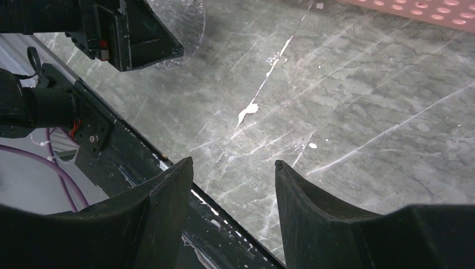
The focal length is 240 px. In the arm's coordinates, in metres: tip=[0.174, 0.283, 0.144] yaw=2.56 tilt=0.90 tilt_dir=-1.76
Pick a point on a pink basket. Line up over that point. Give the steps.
Pink basket: at (451, 13)
Going straight down, the gripper lands at: (289, 143)
Error right in the picture ≈ 0.132 m
Error up in the picture ≈ 0.108 m
Picture right, in the arm's axes = (cos(yaw), sin(yaw)) = (cos(2.56), sin(2.56)) = (-0.836, 0.549)
Picture up, in the arm's axes = (-sin(yaw), cos(yaw)) = (-0.549, -0.836)
Move = error right × picture right + error up × picture up = 0.132 × (-0.836, 0.549) + 0.108 × (-0.549, -0.836) = (-0.170, -0.018) m
Goal = tip + move = (0.174, 0.283) + (-0.170, -0.018) = (0.004, 0.265) m
Length of the move = √((-0.170)² + (-0.018)²) = 0.171 m
Lined up already (within 0.02 m)? 0.171 ≥ 0.02, so no
